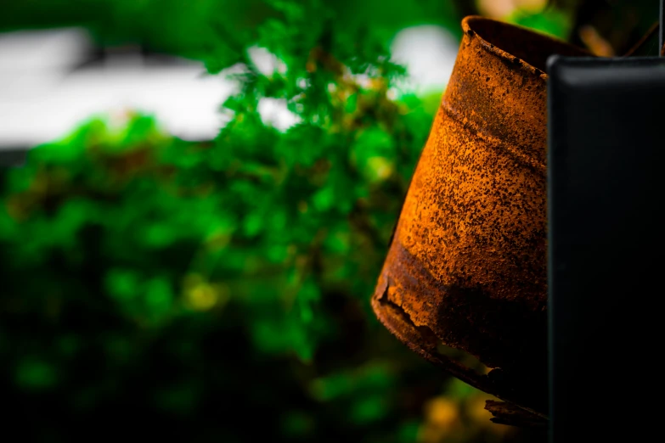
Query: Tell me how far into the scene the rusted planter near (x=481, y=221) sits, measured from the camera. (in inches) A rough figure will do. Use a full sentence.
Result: In camera coordinates, the rusted planter near (x=481, y=221) has a depth of 22 in.
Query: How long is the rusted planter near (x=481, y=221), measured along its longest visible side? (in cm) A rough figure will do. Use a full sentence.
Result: A ruler laid along the rusted planter near (x=481, y=221) would read about 27 cm.
